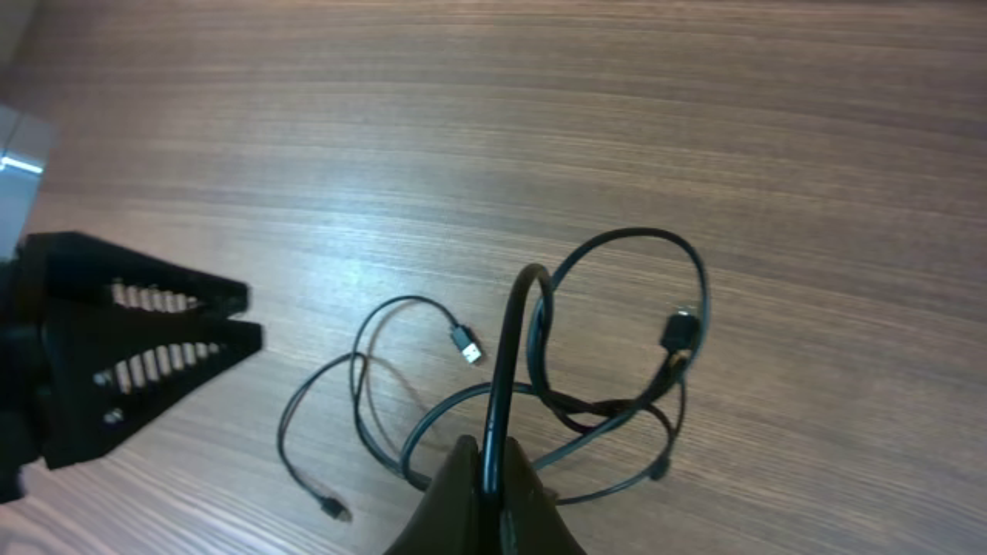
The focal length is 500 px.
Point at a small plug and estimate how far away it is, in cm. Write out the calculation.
Location: (464, 339)
Edge pixels: (456, 327), (477, 360)
Apparent span = √((477 - 456)² + (360 - 327)²) = 39 px
True span ≈ 3.1 cm
Depth = focal length × true span / apparent span = 500 × 3.1 / 39 = 39.7 cm
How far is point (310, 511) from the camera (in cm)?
40.3
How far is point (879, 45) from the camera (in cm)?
37.4
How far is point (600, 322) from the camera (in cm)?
37.9
